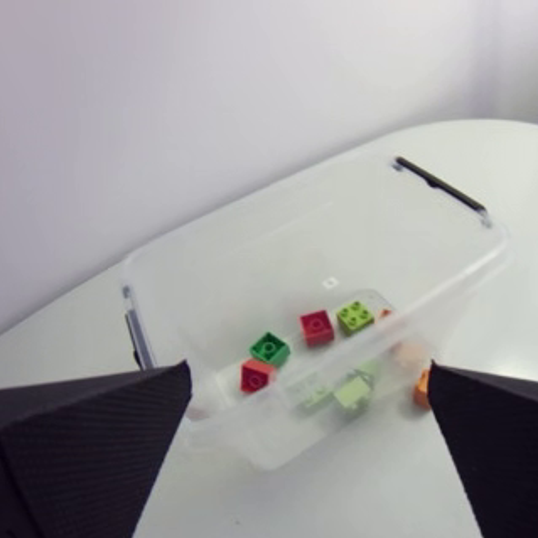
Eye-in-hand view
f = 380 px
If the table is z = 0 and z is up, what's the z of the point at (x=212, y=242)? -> about 156 mm
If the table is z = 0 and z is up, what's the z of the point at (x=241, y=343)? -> about 24 mm
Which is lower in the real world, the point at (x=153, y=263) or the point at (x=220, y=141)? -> the point at (x=220, y=141)
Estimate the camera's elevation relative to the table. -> about 365 mm
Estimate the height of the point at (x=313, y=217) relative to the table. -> about 134 mm
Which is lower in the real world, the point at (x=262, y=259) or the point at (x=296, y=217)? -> the point at (x=262, y=259)
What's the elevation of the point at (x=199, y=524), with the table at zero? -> about 0 mm
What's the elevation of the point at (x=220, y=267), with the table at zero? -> about 127 mm
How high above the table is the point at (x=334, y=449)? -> about 0 mm
